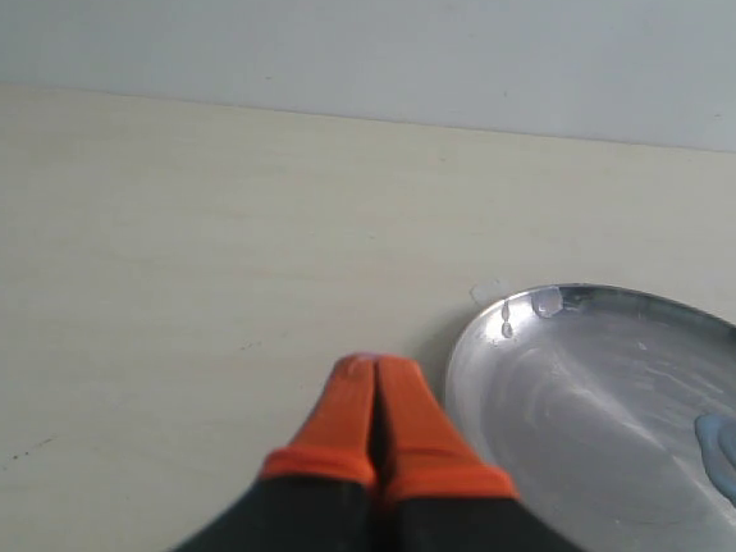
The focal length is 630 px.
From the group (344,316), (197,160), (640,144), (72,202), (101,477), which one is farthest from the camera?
(640,144)

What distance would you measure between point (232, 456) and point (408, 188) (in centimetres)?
30.6

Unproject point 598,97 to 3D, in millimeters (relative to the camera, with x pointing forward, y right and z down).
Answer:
(664, 246, -190)

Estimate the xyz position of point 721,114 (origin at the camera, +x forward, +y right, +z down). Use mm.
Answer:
(687, 388, -177)

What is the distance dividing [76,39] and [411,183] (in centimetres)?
34.4

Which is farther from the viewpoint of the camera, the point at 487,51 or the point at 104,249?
the point at 487,51

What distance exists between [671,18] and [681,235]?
0.765 feet

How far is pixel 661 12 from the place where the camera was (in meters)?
0.611

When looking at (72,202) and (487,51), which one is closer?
(72,202)

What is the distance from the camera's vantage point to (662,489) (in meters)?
0.327

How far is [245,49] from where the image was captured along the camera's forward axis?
23.85 inches

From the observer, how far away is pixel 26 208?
0.452 metres

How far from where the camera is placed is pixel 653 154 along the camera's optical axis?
68.0 centimetres

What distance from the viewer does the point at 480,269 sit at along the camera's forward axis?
0.464 meters

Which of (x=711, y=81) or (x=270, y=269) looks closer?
(x=270, y=269)

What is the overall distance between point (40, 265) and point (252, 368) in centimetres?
16.1

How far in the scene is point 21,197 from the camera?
461 millimetres

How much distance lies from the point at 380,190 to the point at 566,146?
248 millimetres

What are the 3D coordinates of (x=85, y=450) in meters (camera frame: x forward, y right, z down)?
(0.305, -0.133, 0.081)

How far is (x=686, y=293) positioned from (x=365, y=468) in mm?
458

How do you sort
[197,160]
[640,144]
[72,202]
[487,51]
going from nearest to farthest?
[72,202] < [197,160] < [487,51] < [640,144]

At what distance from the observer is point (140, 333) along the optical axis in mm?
369

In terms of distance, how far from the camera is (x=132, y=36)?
0.591m
